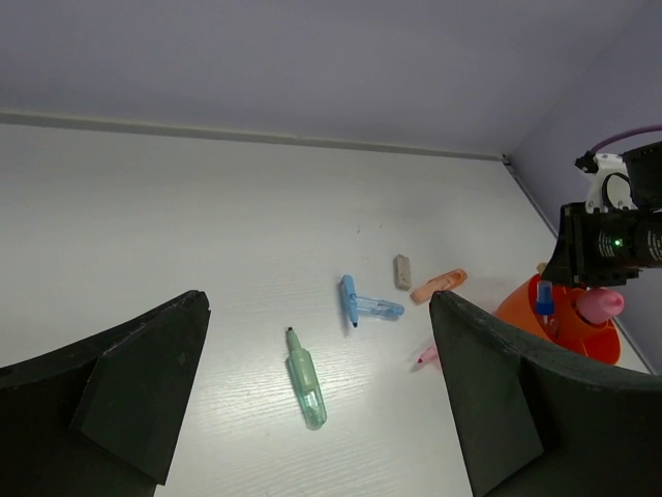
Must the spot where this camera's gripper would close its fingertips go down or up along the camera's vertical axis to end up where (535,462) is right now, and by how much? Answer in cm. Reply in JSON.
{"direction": "down", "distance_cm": 2.2}

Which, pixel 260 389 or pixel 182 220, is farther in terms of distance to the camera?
pixel 182 220

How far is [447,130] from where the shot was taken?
0.853 metres

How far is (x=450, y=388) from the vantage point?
0.422 ft

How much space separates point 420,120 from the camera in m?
0.806

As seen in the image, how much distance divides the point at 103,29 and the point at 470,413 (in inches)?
24.77

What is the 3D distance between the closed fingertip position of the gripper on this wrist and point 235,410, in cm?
31.6

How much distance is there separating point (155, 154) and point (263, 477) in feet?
1.479

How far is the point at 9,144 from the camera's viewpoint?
1.676 ft

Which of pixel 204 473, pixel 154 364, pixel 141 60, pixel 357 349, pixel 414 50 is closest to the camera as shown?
pixel 154 364

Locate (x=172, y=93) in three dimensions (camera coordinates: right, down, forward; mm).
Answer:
(-249, -247, 617)

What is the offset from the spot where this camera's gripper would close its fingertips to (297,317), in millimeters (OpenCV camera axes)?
(-40, 62, 354)

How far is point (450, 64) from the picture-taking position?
715 mm

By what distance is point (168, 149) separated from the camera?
0.597 m

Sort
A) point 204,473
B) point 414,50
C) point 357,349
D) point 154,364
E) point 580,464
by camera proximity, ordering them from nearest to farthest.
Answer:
point 580,464 < point 154,364 < point 204,473 < point 357,349 < point 414,50

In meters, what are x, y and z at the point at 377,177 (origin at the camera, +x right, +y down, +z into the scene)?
(0.077, -0.138, 0.727)

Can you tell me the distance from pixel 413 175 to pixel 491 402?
0.709 meters

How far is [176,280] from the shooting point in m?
0.476

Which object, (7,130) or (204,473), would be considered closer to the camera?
(204,473)

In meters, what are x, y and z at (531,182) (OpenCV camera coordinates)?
(0.458, -0.167, 0.936)

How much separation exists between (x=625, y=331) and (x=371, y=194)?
53.0cm

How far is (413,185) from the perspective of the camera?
29.59 inches

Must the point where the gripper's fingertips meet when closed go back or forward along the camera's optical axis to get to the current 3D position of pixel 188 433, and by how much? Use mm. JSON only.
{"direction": "forward", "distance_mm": 237}

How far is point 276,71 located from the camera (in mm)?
636

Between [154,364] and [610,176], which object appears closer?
[154,364]

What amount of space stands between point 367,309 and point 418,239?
183mm

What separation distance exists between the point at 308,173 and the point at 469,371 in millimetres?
590
